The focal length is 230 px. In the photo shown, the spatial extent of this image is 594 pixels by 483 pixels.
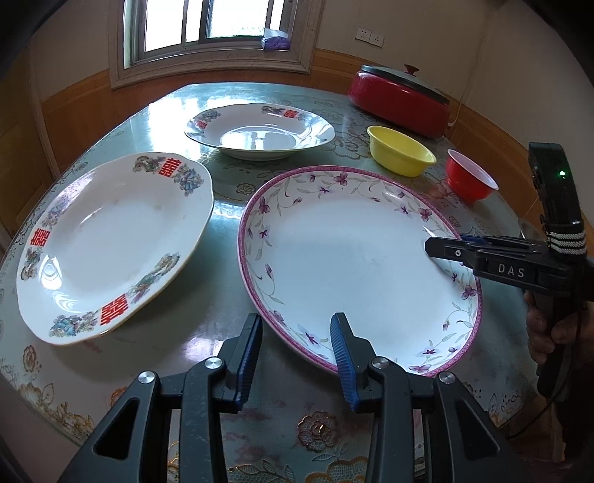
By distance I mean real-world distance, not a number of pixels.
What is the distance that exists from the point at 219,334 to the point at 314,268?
76 millimetres

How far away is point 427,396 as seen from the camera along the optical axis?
6.0 centimetres

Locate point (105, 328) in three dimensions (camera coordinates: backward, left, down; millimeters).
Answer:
(-80, 94, 34)

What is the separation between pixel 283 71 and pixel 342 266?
138.5 centimetres

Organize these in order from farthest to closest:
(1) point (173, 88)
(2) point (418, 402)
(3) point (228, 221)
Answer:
(1) point (173, 88) > (3) point (228, 221) > (2) point (418, 402)

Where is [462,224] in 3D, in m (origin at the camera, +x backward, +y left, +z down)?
(-0.244, -0.225, -0.047)

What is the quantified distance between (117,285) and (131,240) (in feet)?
0.147

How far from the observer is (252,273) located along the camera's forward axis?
0.133 m

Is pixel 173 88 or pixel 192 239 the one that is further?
pixel 173 88

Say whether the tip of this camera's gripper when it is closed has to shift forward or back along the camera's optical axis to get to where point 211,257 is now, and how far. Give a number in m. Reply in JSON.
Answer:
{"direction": "forward", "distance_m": 0.027}

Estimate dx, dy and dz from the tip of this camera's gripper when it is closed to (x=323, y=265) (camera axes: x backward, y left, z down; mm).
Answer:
(-28, -20, -30)

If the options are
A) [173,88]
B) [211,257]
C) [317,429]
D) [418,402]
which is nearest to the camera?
[418,402]

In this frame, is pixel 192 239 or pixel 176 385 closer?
pixel 176 385

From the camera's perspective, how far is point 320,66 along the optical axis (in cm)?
96.9

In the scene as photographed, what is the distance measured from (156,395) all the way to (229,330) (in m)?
0.071

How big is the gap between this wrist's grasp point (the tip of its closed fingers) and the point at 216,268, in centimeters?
6.5

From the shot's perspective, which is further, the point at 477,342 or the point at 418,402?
the point at 477,342

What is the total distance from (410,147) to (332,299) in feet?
1.026

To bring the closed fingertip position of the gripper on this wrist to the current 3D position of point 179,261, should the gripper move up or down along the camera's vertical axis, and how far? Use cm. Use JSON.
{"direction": "up", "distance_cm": 3.4}

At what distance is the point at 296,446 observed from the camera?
91 mm

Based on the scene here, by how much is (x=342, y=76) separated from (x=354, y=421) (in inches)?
59.43

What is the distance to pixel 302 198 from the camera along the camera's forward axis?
0.597ft

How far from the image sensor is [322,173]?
192 millimetres

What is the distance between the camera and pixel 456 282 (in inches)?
6.15

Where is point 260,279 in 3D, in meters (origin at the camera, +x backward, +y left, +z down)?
(-0.137, 0.021, 0.012)

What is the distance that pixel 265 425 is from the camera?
0.317 ft

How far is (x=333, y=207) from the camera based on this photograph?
0.621 ft
